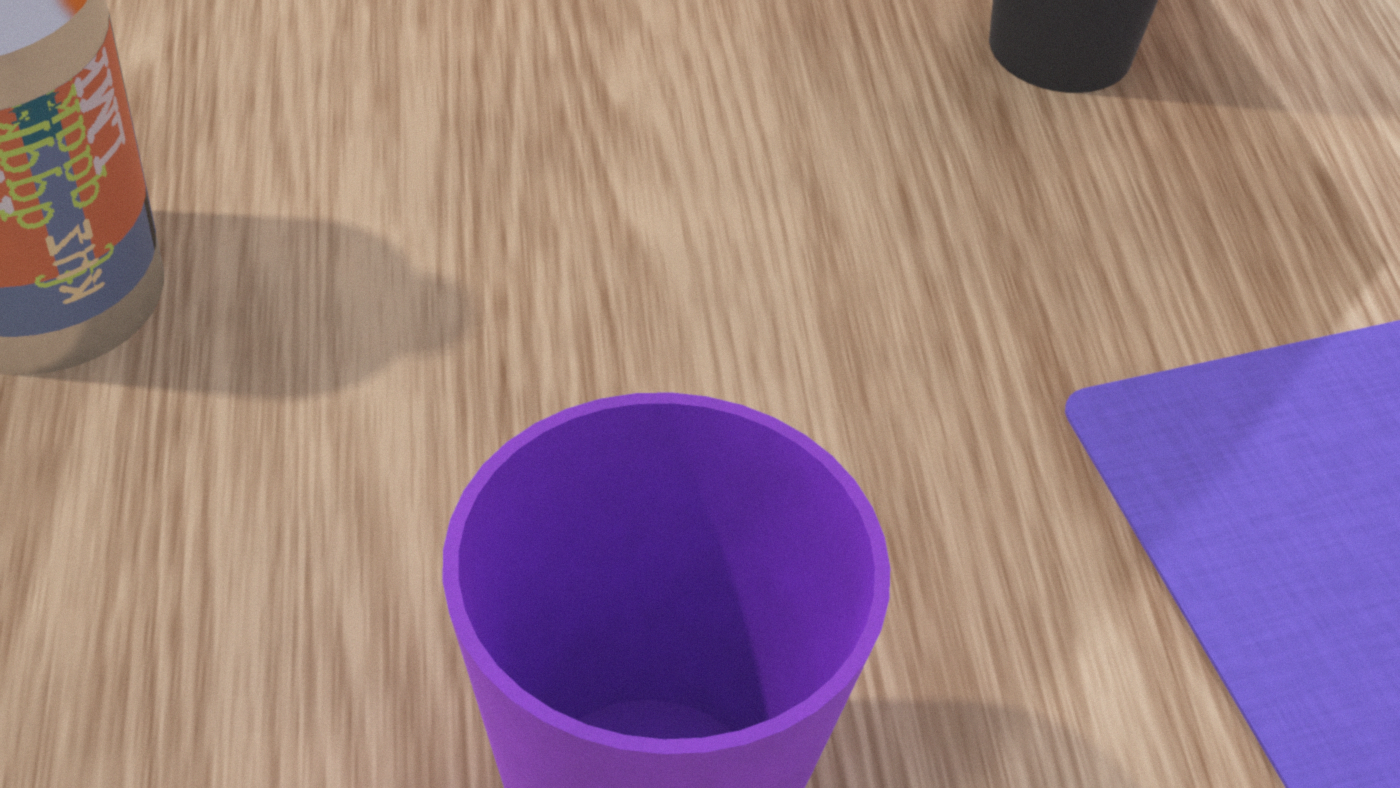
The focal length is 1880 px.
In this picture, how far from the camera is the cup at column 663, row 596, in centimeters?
42.7 cm

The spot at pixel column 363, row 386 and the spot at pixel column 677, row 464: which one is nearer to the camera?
The spot at pixel column 677, row 464

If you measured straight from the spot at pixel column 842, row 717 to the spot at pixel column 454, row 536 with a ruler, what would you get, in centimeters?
13.2 cm

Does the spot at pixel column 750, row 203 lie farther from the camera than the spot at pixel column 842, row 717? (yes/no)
Yes

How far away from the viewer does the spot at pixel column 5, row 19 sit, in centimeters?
43.8 cm

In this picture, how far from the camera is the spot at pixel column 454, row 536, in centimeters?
36.4 cm

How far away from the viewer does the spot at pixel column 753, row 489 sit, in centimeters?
39.9 cm

